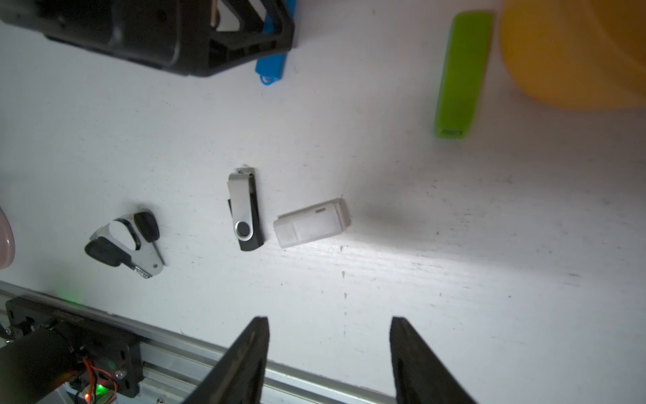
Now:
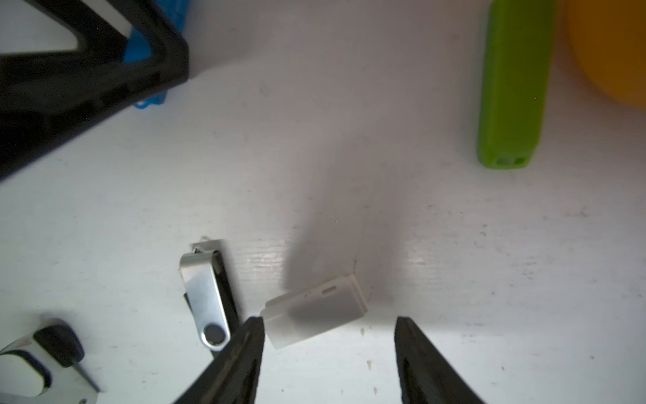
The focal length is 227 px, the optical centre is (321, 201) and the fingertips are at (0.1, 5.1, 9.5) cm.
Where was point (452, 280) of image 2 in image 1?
[408, 219]
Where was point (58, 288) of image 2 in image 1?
[151, 188]
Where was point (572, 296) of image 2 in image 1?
[497, 244]
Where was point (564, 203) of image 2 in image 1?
[494, 171]
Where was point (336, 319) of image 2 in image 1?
[323, 232]
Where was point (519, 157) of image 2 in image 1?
[459, 130]
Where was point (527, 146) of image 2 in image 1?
[464, 123]
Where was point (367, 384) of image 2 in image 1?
[340, 289]
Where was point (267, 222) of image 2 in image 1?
[287, 159]
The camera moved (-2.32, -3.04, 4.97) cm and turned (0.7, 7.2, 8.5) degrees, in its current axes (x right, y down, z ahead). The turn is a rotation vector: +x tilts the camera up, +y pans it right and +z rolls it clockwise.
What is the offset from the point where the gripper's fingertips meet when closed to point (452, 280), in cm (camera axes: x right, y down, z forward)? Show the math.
In image 1: (408, 219)
Lens distortion: small
With the camera's turn undone = (408, 219) rotated by (-0.7, -7.2, -8.5) degrees = (379, 211)
Shift in x = 379 - 452 = -73 px
Pixels from centre = 379 - 321 = 58 px
Depth = (focal length × move right - pixels from centre × move ahead) / shift = (227 × (-2.32) - 58 × 4.97) / (-73) = (-526.64 - 288.26) / (-73) = -814.9 / (-73) = 11.2 cm
Right of the camera ≈ 6.5 cm
Down from the camera ≈ 3.6 cm
From the fingertips = (right, down, depth) - fingertips = (6.5, 3.6, 11.2) - (0.1, 5.1, 9.5) = (6.4, -1.5, 1.7) cm
Between the fingers? no
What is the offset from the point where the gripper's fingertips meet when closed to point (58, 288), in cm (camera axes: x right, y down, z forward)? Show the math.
In image 1: (151, 188)
Lens distortion: small, but non-square pixels can throw off triangulation
Depth by eye ≈ 12.7 cm
Right of the camera ≈ -14.8 cm
Down from the camera ≈ 4.5 cm
From the fingertips = (right, down, depth) - fingertips = (-14.8, 4.5, 12.7) - (0.1, 5.1, 9.5) = (-14.9, -0.6, 3.2) cm
Between the fingers? no
